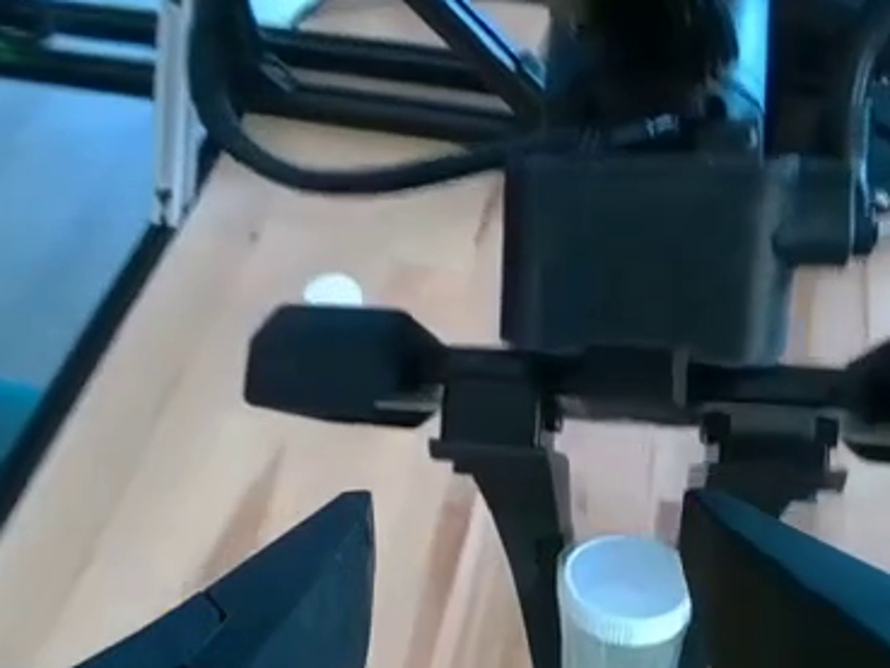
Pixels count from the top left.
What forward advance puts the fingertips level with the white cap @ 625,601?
About 1.3 inches.
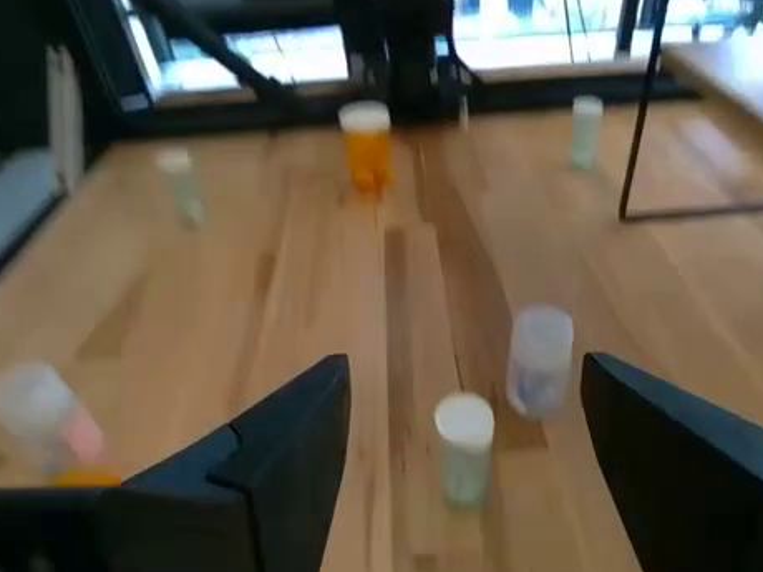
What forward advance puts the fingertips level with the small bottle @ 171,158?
About 14.5 inches.
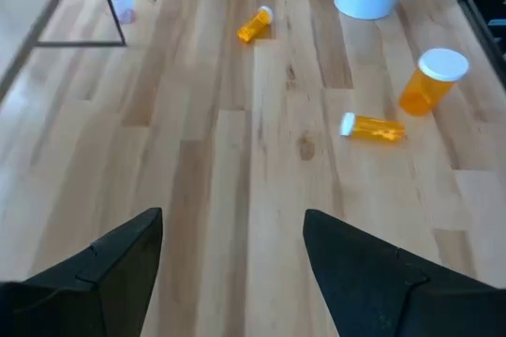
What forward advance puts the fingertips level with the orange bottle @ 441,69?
About 9.8 inches.
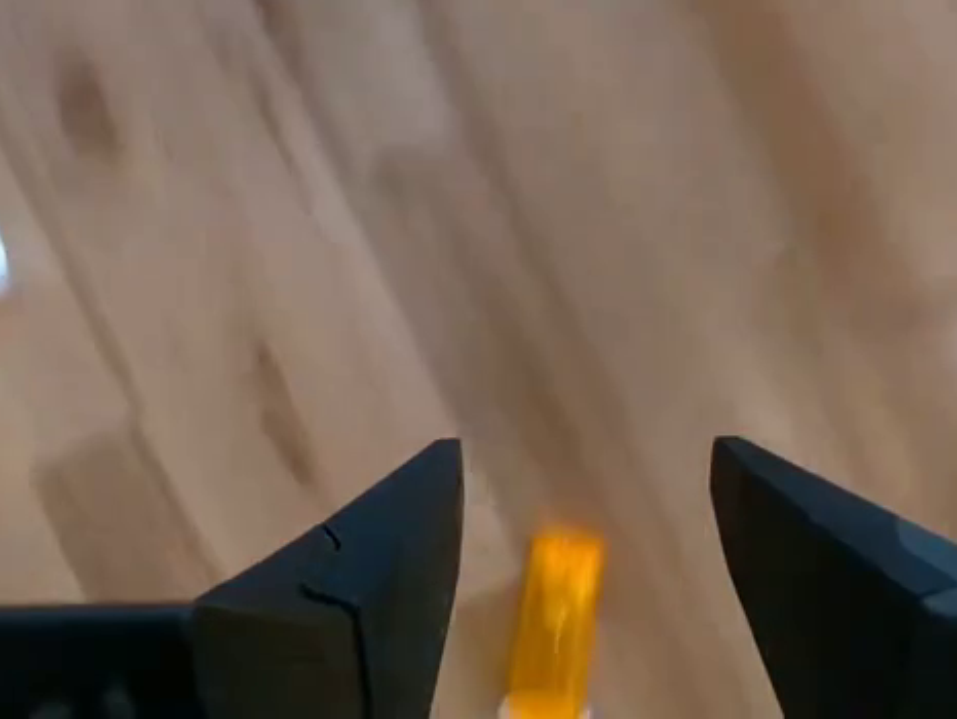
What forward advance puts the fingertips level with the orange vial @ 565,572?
About 3.1 inches.
